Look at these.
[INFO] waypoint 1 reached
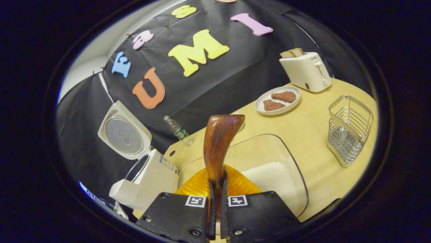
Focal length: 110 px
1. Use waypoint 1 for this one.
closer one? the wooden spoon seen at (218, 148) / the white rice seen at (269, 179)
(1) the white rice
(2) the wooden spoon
(2)
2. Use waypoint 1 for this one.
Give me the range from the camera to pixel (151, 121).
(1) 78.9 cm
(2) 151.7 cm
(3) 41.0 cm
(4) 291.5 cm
(1)
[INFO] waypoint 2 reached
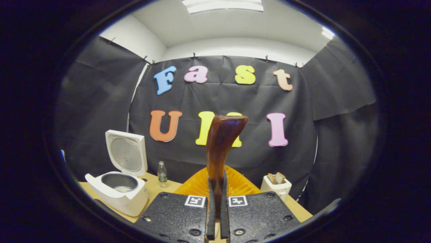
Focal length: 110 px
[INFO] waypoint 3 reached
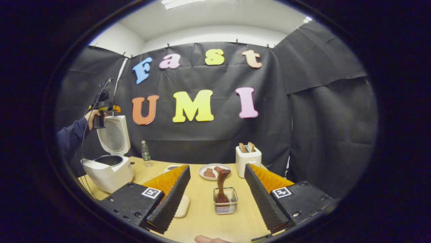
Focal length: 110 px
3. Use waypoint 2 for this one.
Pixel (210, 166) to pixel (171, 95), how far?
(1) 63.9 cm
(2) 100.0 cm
(2)
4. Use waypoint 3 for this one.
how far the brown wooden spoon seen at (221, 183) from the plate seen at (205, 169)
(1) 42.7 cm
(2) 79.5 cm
(1)
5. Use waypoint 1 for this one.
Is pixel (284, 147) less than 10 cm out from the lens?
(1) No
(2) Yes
(1)
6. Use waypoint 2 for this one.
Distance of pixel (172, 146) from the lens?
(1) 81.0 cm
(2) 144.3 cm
(1)
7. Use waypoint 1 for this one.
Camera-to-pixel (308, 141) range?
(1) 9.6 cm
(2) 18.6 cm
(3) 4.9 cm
(2)
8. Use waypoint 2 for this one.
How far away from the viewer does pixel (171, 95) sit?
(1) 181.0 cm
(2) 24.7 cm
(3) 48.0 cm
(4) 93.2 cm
(4)
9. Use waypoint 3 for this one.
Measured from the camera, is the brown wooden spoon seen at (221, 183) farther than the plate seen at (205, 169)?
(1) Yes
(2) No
(2)
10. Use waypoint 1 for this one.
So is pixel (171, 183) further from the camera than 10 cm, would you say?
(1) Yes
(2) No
(1)
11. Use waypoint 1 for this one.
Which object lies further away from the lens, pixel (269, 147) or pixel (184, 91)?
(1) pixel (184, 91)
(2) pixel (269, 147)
(1)
